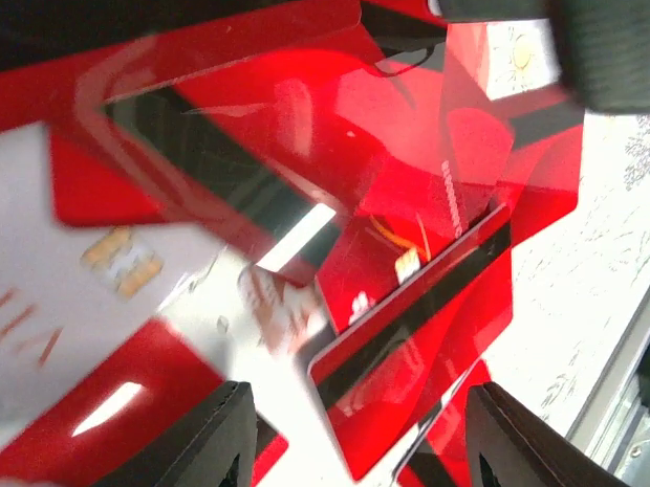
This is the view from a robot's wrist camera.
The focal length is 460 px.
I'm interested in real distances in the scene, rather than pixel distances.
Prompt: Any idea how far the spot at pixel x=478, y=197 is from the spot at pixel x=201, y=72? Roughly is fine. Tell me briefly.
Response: 9 cm or so.

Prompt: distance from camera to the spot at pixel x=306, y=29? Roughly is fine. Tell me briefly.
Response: Depth: 9 cm.

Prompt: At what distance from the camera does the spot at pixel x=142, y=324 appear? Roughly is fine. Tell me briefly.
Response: Depth: 9 cm.

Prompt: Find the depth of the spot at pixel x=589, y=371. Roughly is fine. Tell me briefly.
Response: Somewhere near 24 cm.

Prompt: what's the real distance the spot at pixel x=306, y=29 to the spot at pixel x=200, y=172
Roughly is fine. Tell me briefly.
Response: 4 cm or so.

